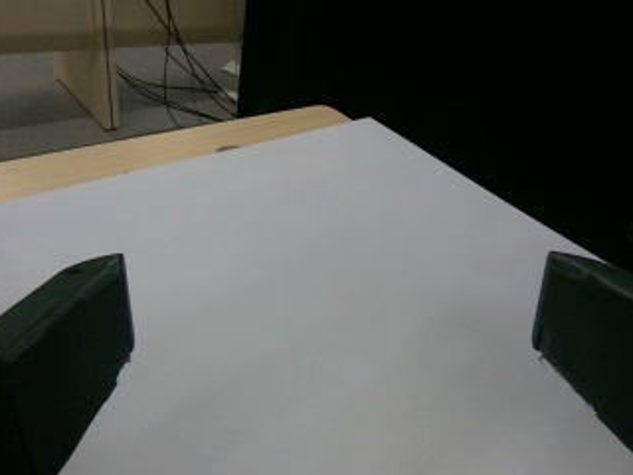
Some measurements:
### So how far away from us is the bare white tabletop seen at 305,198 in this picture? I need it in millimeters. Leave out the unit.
490

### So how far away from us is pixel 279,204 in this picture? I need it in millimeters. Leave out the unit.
471

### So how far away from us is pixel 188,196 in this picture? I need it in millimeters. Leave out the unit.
449

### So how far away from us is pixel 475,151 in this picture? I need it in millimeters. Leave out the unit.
927

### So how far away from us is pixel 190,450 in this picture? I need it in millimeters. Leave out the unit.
260

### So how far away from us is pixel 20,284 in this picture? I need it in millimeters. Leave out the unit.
322

